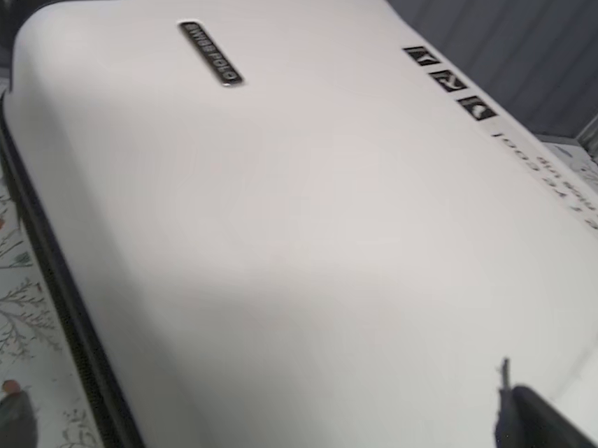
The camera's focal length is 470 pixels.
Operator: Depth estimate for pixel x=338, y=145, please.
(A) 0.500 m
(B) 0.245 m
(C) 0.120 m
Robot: B
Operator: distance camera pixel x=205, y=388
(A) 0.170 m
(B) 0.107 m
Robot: A
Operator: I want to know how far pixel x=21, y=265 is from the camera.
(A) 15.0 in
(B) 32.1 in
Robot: A
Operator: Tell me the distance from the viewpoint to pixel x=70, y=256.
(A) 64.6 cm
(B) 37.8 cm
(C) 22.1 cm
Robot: C
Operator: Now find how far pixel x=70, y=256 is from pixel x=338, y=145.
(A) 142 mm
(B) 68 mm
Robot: A
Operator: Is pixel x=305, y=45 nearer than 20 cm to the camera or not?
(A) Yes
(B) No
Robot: B
